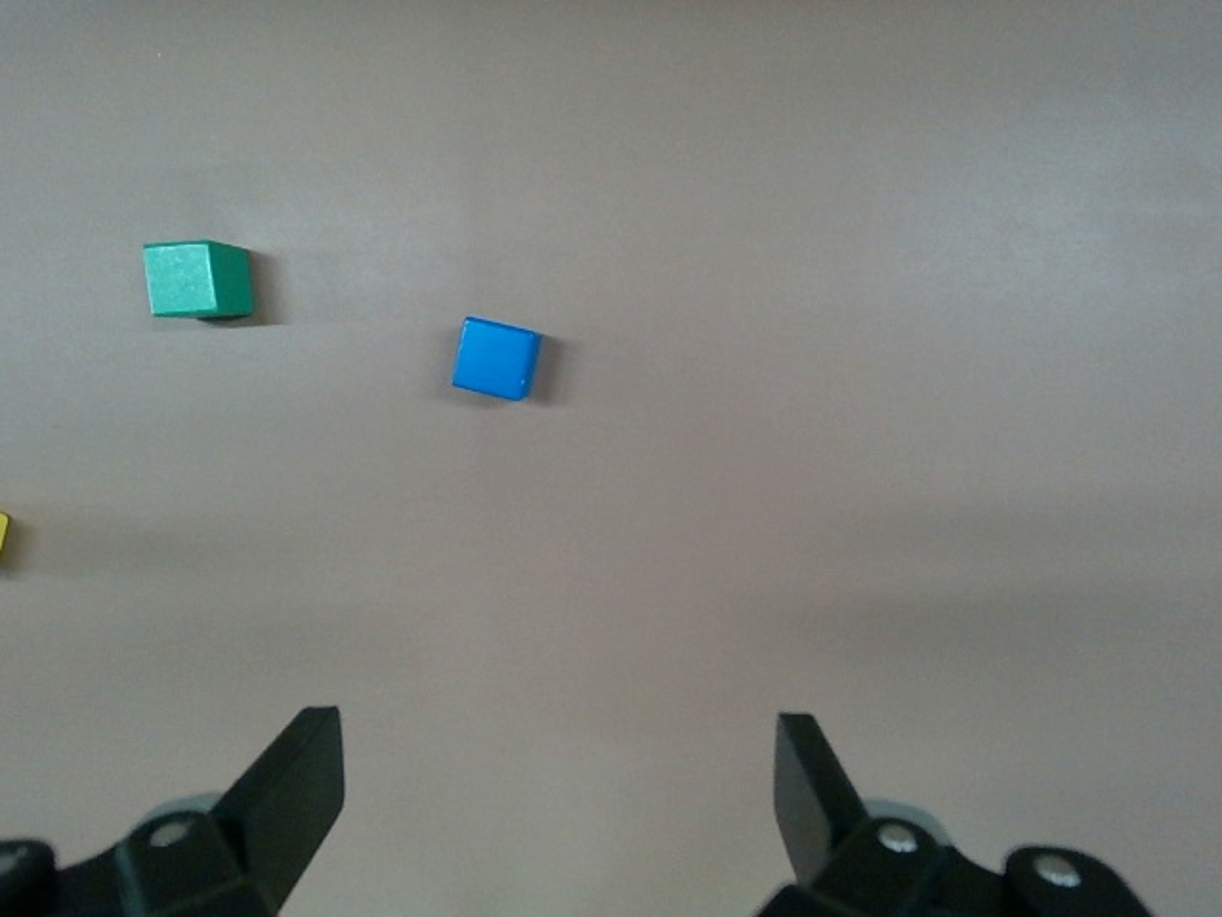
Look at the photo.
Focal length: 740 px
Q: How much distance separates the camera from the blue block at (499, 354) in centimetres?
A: 51.2 centimetres.
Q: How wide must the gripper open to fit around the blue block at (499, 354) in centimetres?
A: 5.3 centimetres.
